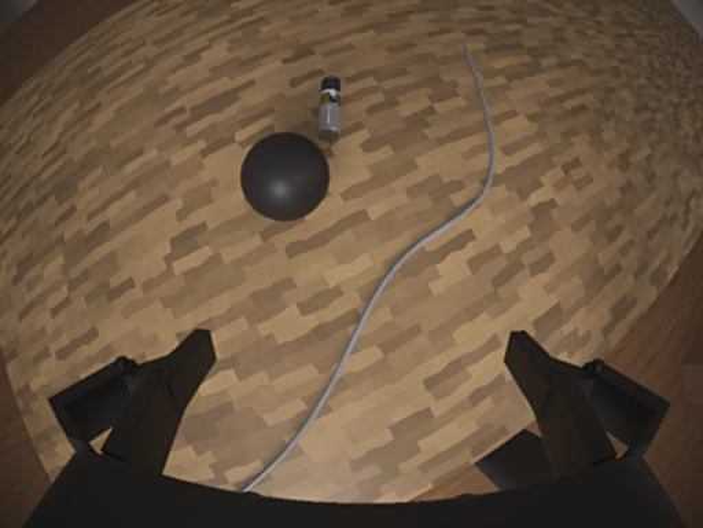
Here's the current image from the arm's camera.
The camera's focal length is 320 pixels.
<question>I'm wondering how far the ball near (x=284, y=176) is from the battery near (x=330, y=109). (in centimeters)</question>
<answer>10.1 centimetres</answer>
<question>camera distance: the battery near (x=330, y=109) less than the ball near (x=284, y=176)?</question>
<answer>no</answer>
<question>Which is farther away in this picture, the point at (x=293, y=330) or the point at (x=659, y=127)?</question>
<answer>the point at (x=659, y=127)</answer>
<question>Work out whether the point at (x=118, y=292) or the point at (x=589, y=153) is the more distant one.</question>
<answer>the point at (x=589, y=153)</answer>
<question>What's nearer the camera in this picture, the point at (x=54, y=442) or the point at (x=176, y=3)?</question>
<answer>the point at (x=54, y=442)</answer>
<question>What distance is the point at (x=540, y=176) from the camera at? (in centimeters)</question>
<answer>28.0 centimetres</answer>
<question>From the point at (x=118, y=292), how far is the point at (x=589, y=153)? (in centimeters)</question>
<answer>51.3 centimetres</answer>
